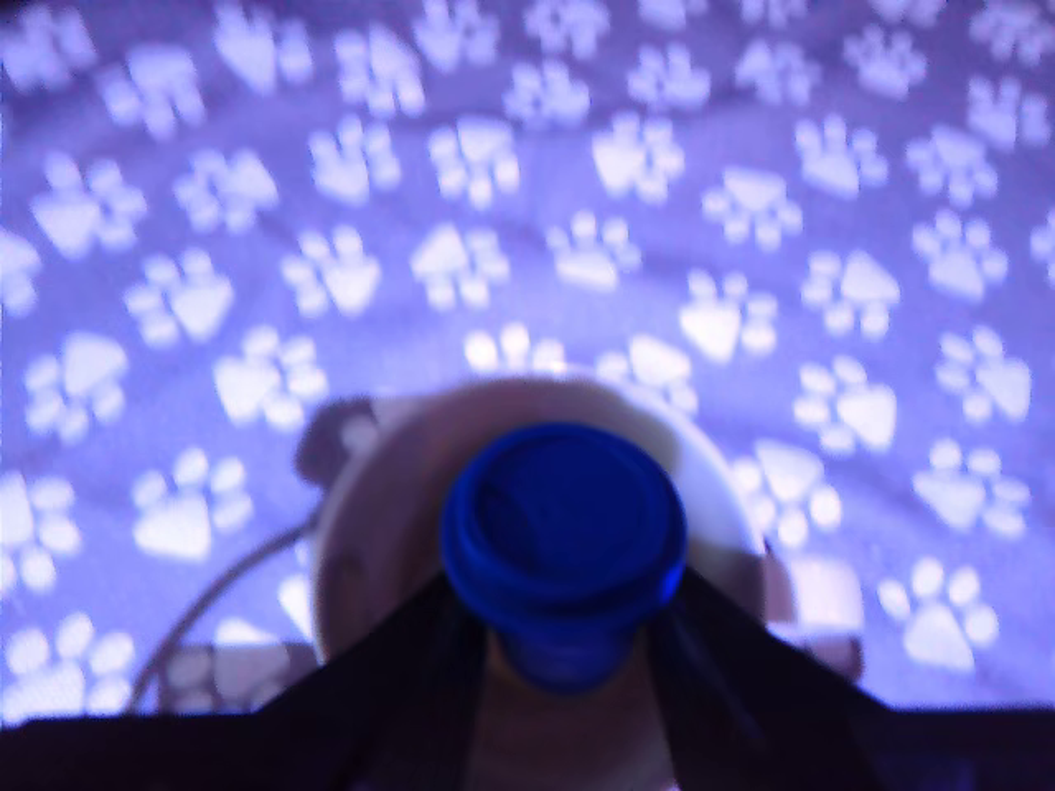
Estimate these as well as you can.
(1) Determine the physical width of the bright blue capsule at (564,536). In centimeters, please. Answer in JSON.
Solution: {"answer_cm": 3.0}
